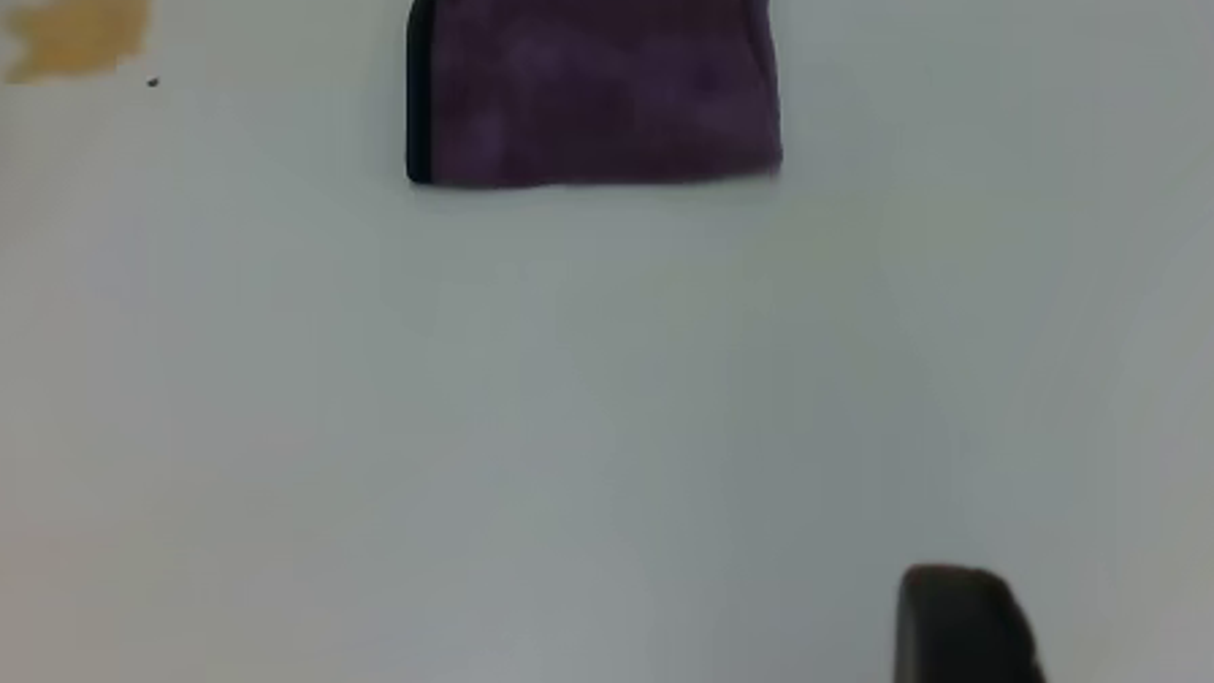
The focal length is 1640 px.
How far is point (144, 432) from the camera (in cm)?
51.0
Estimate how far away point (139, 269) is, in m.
0.542
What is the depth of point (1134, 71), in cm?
58.5
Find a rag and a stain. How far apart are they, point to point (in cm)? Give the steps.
Rag: at (600, 55), depth ≈ 57.4 cm
Stain: at (74, 31), depth ≈ 59.5 cm
Offset across the image ≈ 18.9 cm
Depth offset = 59.5 - 57.4 = 2.1 cm
Straight-line distance = sqrt(offset across the image^2 + depth offset^2) = sqrt(18.9^2 + 2.1^2) = 19.0 cm
